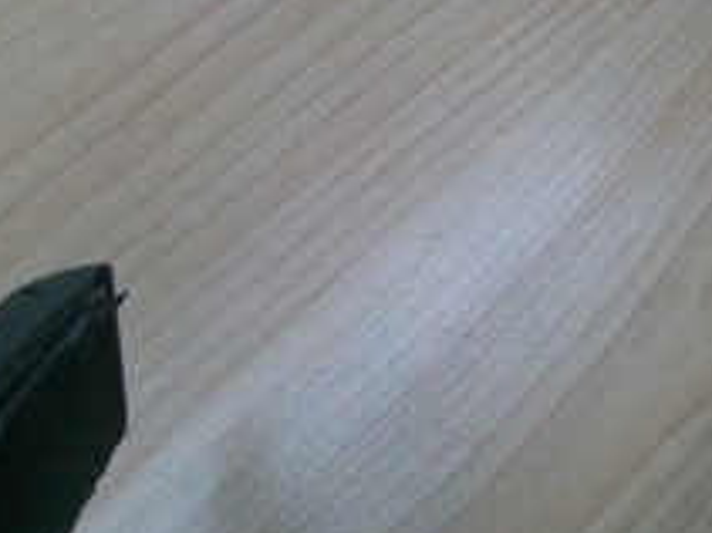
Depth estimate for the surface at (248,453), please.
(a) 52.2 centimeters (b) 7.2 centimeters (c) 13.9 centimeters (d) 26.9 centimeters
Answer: (c)
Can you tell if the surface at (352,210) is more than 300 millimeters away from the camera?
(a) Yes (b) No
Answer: (b)
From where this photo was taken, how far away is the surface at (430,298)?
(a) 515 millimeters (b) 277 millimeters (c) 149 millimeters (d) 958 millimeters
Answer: (c)
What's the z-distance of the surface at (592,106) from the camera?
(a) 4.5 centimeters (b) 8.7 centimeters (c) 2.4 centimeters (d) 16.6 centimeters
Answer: (d)
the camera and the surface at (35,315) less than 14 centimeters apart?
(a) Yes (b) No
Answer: (a)
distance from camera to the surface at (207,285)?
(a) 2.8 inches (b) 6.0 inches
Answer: (b)
